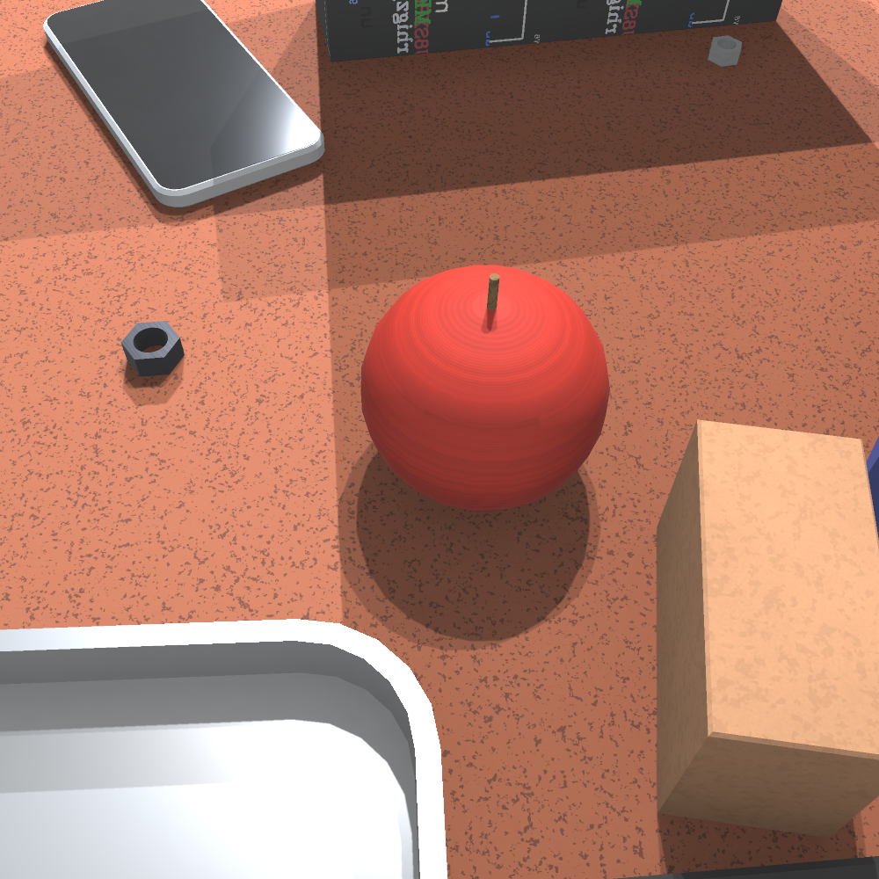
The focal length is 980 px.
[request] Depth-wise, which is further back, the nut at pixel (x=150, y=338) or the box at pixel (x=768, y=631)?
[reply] Probably the nut.
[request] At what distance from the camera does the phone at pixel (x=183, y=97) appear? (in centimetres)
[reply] Approximately 39.4 centimeters.
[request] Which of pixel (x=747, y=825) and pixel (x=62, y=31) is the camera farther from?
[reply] Probably pixel (x=62, y=31).
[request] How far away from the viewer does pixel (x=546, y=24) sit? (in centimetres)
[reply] About 43.2 centimeters.
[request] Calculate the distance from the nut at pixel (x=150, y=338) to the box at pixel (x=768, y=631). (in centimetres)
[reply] I'd say 21.2 centimeters.
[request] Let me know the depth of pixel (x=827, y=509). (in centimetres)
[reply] I'd say 22.7 centimeters.
